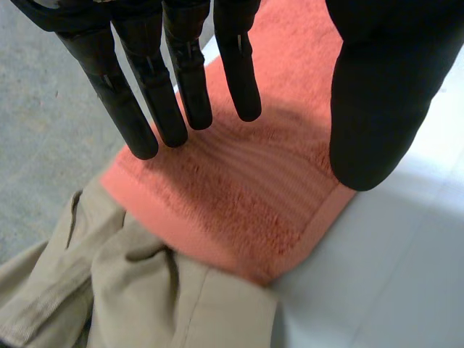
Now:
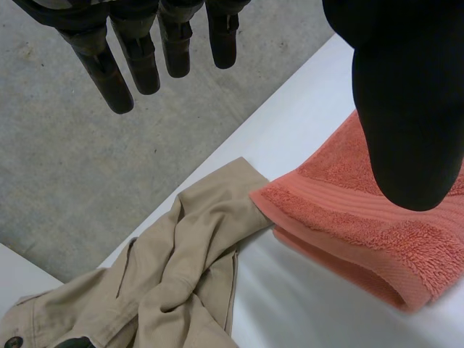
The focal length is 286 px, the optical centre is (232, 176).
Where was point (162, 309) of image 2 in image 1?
[127, 260]
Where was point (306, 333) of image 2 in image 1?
[389, 234]
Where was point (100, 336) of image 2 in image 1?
[18, 324]
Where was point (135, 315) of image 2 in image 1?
[87, 278]
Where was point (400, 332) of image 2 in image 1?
out of view
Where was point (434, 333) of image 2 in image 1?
out of view
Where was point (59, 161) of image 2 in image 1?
out of view
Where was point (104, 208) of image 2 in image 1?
[44, 176]
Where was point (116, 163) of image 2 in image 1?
[48, 116]
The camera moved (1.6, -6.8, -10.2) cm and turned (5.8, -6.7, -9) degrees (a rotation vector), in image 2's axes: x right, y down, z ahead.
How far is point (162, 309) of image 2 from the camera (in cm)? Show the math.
Same point in image 1: (127, 260)
Lens distortion: small
Corrected for the turn = (127, 260) rotated by (-5.8, 6.7, 9) degrees = (147, 273)
Disparity in y = 273 − 309 = -36 px
Pixels from centre = 273 − 176 = 97 px
Depth = (focal length × move down − pixels from centre × move ahead) ÷ disparity = (286 × (-6.8) − 97 × (-10.2)) ÷ (-36) = (-1944.8 − (-989.4)) ÷ (-36) = -955.4 ÷ (-36) = 26.5 cm
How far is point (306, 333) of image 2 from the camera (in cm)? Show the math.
Same point in image 1: (389, 234)
Lens distortion: small
Corrected for the turn = (389, 234) rotated by (-5.8, 6.7, 9) degrees = (427, 300)
Disparity in x = 427 − 306 = 121 px
Pixels from centre = 427 − 232 = 195 px
Depth = (focal length × move right − pixels from centre × move ahead) ÷ disparity = (286 × 1.6 − 195 × (-10.2)) ÷ 121 = (457.6 − (-1989)) ÷ 121 = 2446.6 ÷ 121 = 20.2 cm
